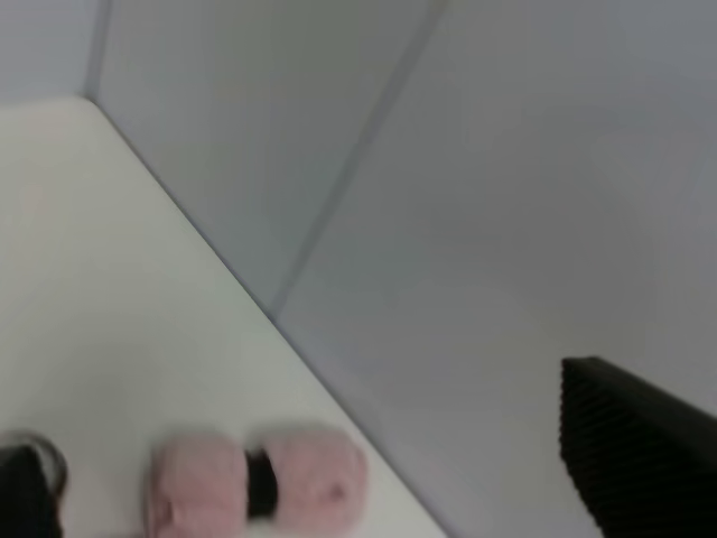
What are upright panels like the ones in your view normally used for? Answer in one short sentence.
They are normally used to divide or enclose a space.
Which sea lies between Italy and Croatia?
The Adriatic Sea
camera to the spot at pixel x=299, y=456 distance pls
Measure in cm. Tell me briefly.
It's 55.6 cm away.
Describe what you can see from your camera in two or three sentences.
A smooth white surface runs along the left, bordered by plain grey panels with visible seams. Near the bottom there is a fuzzy pink bundle with a dark band around its middle. Dark shapes, probably parts of my gripper, show at the lower left and right edges, and the picture is rather blurry.
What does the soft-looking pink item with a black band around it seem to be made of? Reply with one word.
Fabric
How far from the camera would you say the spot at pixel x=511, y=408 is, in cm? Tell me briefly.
I'd estimate 51.1 cm.
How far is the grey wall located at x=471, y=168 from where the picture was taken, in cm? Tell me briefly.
46.0 cm.
